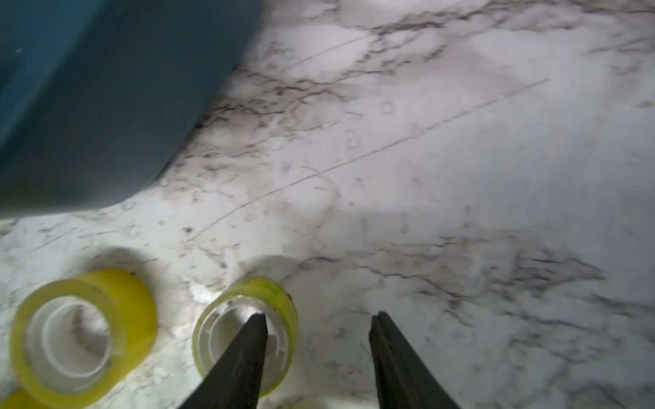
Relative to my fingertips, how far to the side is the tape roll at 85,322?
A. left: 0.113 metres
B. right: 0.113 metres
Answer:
A
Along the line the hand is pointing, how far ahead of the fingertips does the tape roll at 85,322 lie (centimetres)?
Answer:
1.0 centimetres.
